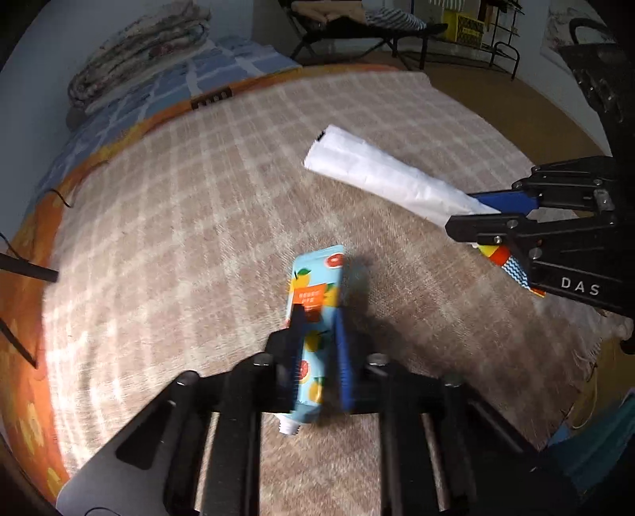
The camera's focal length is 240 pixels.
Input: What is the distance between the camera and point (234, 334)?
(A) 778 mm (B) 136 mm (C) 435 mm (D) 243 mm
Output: (B)
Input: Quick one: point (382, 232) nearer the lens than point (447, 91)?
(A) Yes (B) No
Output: (A)
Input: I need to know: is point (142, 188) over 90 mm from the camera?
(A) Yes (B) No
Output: (A)
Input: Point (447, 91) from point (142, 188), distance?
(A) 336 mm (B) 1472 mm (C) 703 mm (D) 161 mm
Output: (B)
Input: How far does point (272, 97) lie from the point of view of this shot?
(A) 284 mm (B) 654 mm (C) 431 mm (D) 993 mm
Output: (A)
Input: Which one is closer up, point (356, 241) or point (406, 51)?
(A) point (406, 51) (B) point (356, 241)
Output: (B)
